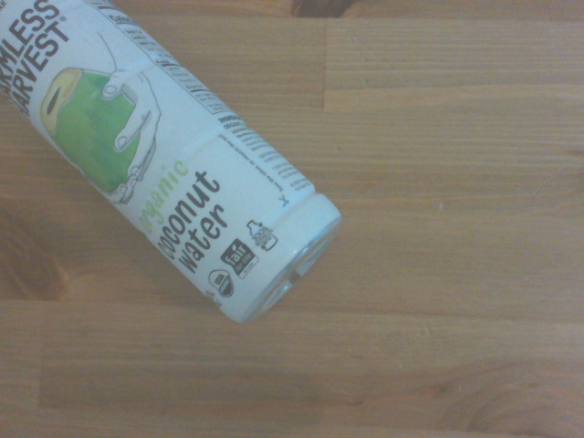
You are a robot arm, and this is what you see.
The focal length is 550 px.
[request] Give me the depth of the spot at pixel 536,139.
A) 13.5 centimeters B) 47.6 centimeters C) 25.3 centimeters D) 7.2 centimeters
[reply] C) 25.3 centimeters
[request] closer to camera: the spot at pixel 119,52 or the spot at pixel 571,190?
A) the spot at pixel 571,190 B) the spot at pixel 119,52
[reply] B) the spot at pixel 119,52
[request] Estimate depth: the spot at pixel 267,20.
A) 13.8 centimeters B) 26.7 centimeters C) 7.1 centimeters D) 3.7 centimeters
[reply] B) 26.7 centimeters
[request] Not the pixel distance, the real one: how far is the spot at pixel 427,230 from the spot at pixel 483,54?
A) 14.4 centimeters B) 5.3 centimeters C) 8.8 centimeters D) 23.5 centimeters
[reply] C) 8.8 centimeters
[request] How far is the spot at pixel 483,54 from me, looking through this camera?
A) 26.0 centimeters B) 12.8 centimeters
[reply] A) 26.0 centimeters
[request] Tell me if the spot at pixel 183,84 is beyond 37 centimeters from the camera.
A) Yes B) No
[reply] B) No
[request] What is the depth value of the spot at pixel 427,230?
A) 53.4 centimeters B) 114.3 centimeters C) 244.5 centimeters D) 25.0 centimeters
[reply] D) 25.0 centimeters
